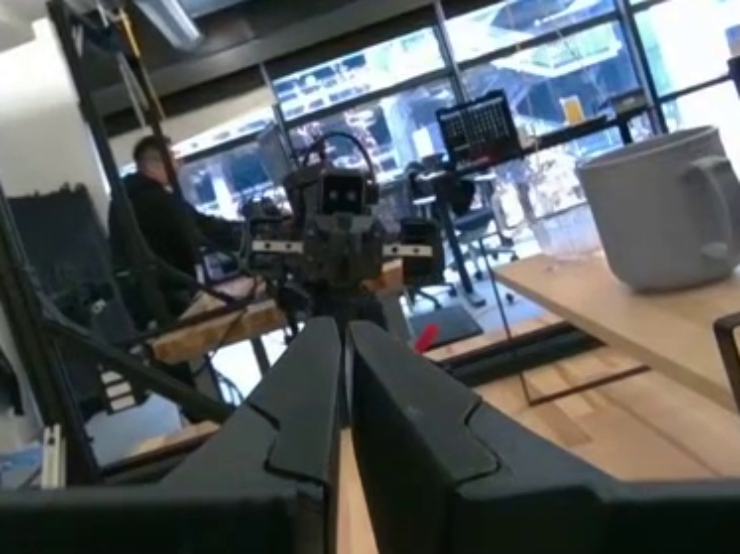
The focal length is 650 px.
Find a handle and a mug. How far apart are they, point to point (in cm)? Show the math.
Handle: at (709, 175), depth ≈ 36.0 cm
Mug: at (661, 187), depth ≈ 37.7 cm
Difference in the image plane ≈ 1.8 cm
Depth difference = 37.7 - 36.0 = 1.7 cm
Straight-line distance = √(difference in the image plane² + depth difference²) = √(1.8² + 1.7²) = 2.5 cm
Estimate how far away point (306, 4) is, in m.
3.97
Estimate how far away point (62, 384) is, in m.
0.77
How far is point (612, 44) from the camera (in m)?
3.87
